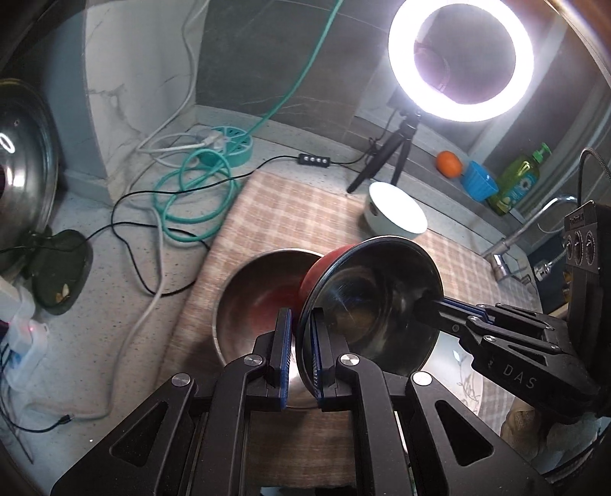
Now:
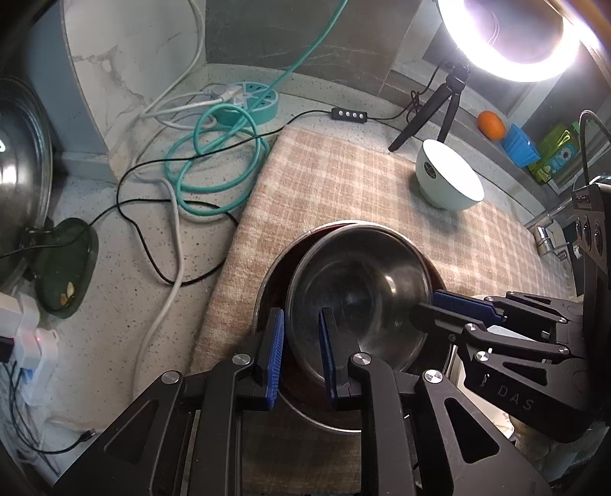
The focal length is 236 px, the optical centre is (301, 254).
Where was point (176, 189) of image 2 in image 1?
[162, 218]
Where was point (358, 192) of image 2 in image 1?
[309, 228]
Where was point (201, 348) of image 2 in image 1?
[174, 343]
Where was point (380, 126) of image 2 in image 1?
[341, 170]
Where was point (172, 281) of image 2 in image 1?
[154, 292]
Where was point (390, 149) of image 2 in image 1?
[348, 190]
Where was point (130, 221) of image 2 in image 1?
[121, 240]
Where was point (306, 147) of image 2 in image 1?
[270, 189]
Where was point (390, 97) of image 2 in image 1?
[352, 143]
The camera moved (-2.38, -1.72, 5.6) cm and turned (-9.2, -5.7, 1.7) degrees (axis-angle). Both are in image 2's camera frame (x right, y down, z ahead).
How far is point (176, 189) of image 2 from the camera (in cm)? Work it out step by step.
Match in image 1: (162, 218)
Lens distortion: too large to triangulate
Depth ~ 24.6 cm
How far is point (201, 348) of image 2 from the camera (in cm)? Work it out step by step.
Match in image 1: (174, 343)
Lens distortion: too large to triangulate
Depth ~ 17.2 cm
